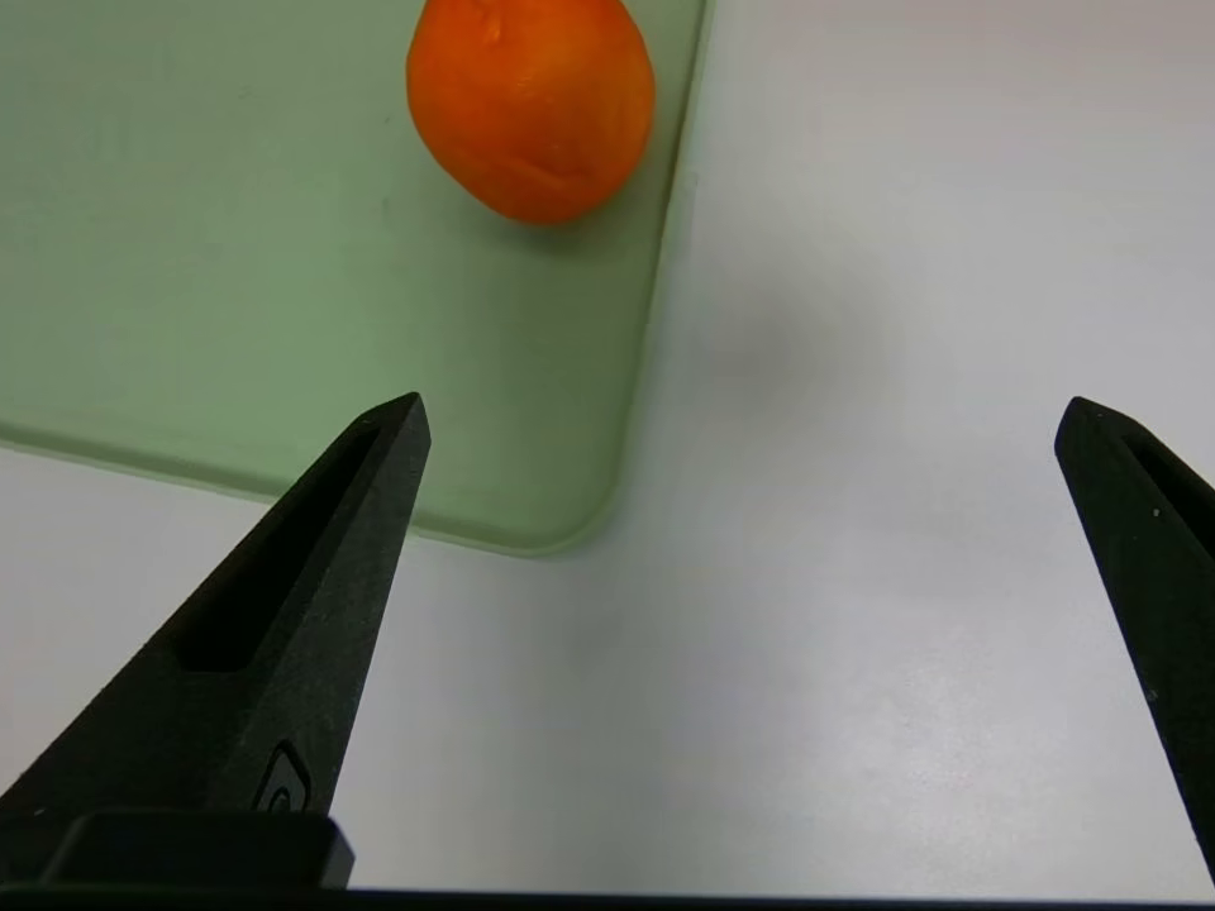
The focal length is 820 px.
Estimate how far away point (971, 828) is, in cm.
27.1
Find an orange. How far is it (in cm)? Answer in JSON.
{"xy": [532, 106], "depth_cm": 22.5}
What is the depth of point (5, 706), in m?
0.317
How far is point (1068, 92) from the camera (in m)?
0.275
